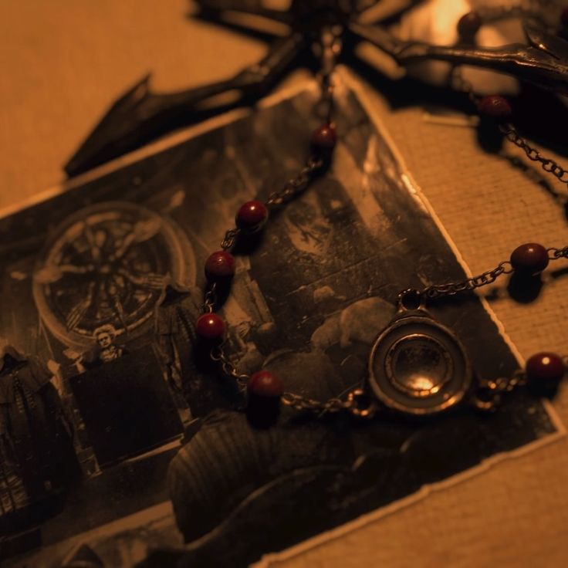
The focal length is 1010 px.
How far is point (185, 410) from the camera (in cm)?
19.7
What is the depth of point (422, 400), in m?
0.186
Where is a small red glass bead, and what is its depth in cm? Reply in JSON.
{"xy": [529, 258], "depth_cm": 19.3}
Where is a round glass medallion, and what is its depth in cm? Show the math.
Position in the image: (418, 366)
Endpoints: (375, 342), (464, 393)
Size in pixels = sqrt((464 - 375)**2 + (393 - 342)**2) = 103 px
True size ~ 1.9 cm
Depth = focal length * true size / size in pixels = 1010 * 1.9 / 103 = 18.6 cm
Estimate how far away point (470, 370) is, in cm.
18.6
